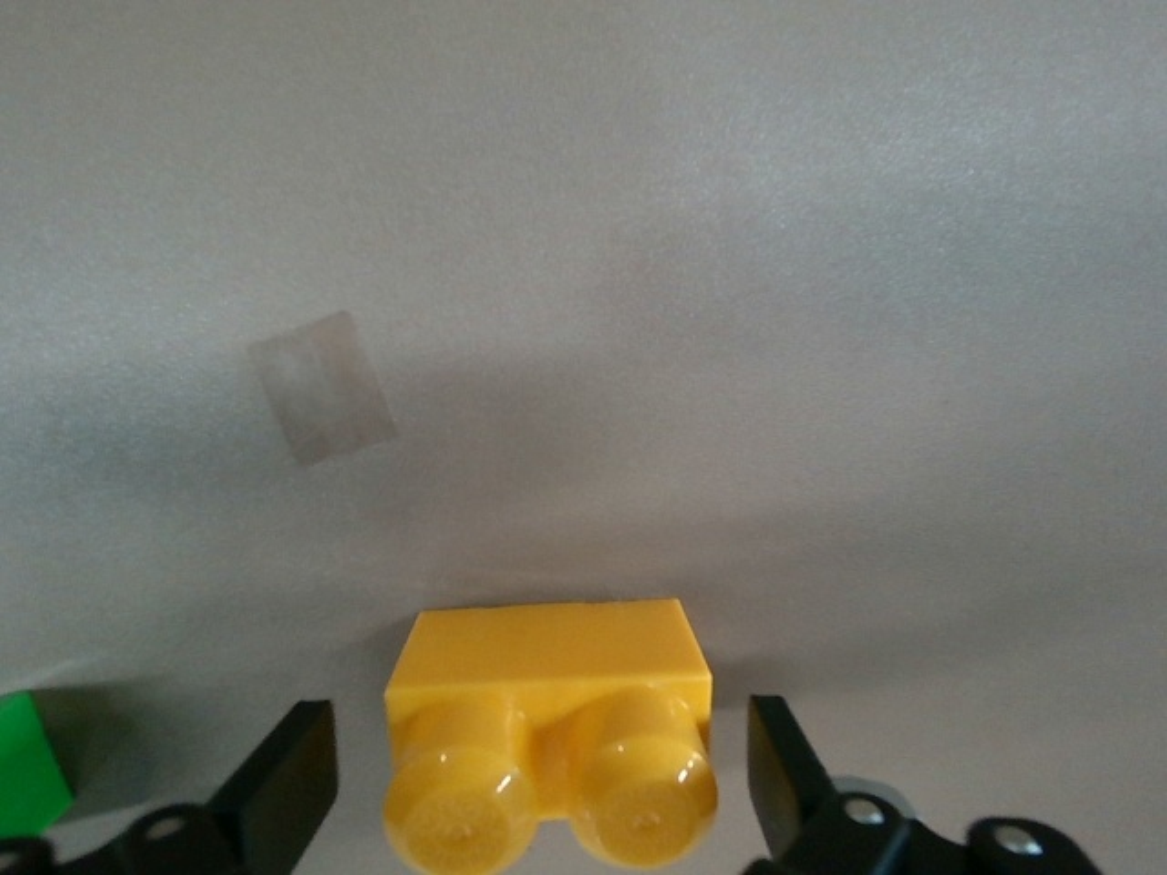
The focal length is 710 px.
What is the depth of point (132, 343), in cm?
15.4
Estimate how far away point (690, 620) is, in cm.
17.4
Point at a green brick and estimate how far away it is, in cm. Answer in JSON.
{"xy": [33, 792], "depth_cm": 16.0}
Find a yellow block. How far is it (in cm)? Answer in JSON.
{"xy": [533, 711], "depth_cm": 13.8}
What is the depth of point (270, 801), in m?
0.120
